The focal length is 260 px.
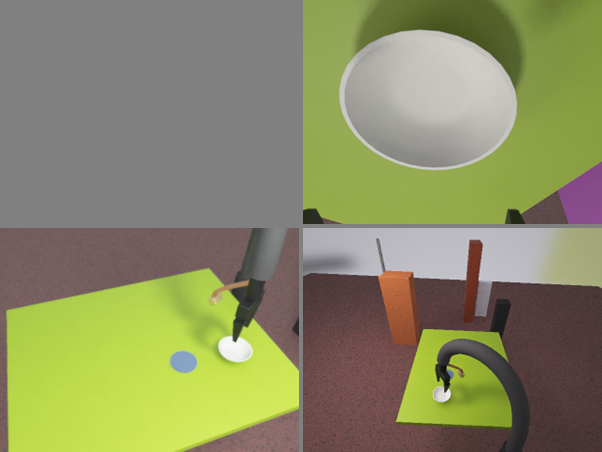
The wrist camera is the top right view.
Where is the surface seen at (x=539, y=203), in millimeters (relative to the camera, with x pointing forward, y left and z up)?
(1691, -558, -588)

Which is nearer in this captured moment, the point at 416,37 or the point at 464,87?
the point at 416,37

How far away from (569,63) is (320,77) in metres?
0.170

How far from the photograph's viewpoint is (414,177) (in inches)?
10.04

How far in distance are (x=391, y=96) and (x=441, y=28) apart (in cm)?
6.1

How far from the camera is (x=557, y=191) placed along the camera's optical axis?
1608 mm

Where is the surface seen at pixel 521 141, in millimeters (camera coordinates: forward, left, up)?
(219, -58, -25)

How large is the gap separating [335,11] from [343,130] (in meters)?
0.099

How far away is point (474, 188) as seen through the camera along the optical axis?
26.3 centimetres

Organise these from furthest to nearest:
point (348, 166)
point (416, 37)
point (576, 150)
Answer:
point (348, 166), point (576, 150), point (416, 37)

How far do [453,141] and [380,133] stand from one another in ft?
0.180

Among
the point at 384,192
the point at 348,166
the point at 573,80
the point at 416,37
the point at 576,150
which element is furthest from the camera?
the point at 384,192

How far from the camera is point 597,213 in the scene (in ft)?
4.251

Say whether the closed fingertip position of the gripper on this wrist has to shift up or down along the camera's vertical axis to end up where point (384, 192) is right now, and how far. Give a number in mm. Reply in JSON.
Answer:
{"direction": "down", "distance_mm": 40}

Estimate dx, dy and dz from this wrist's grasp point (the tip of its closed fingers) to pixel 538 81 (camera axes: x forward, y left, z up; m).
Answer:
(0.069, -0.076, 0.066)

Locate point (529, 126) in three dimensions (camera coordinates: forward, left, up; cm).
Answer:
(20.8, -6.1, -1.1)

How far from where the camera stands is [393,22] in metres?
0.159

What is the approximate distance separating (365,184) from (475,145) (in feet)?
0.445

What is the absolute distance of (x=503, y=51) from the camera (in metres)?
0.168

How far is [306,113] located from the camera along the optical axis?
0.207m

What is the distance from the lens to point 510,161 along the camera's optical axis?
0.235 metres

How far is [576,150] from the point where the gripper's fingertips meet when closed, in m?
0.166

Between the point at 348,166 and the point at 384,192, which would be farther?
the point at 384,192

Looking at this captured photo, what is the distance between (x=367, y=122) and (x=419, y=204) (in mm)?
140

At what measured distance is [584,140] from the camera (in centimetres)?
21.6

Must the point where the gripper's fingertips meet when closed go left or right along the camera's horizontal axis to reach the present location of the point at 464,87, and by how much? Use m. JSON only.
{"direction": "right", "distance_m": 0.026}

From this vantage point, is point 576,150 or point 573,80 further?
point 576,150
